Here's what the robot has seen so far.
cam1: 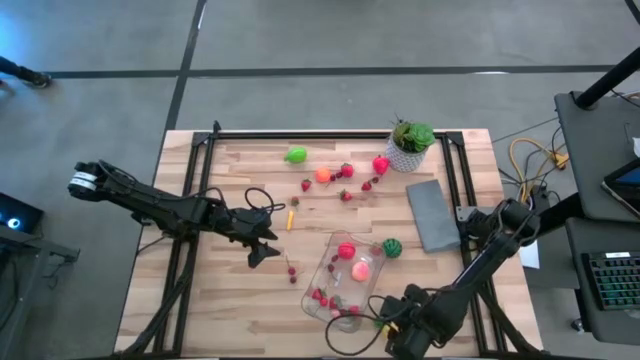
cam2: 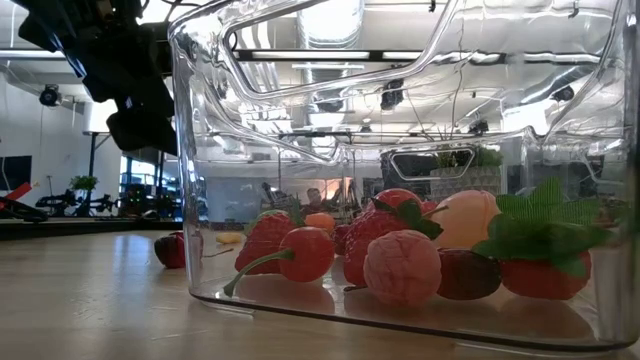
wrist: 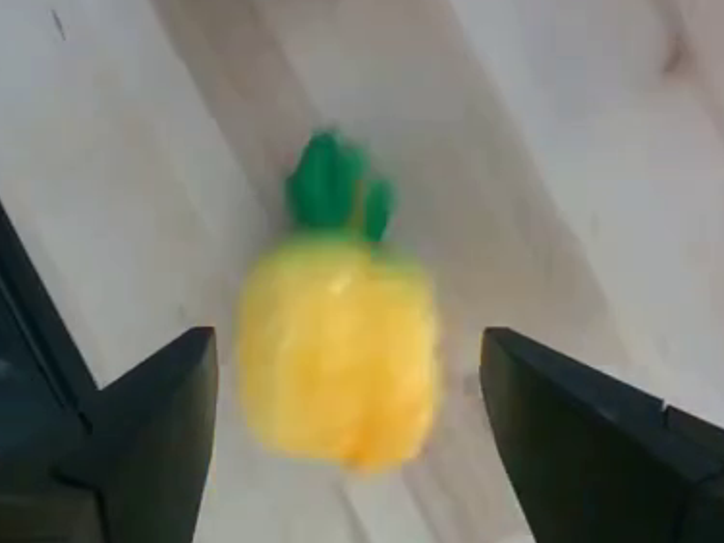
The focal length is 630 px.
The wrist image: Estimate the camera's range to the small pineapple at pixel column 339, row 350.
5.3 in.

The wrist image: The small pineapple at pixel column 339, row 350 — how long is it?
3.1 in.

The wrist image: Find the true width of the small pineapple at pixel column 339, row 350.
1.7 in.

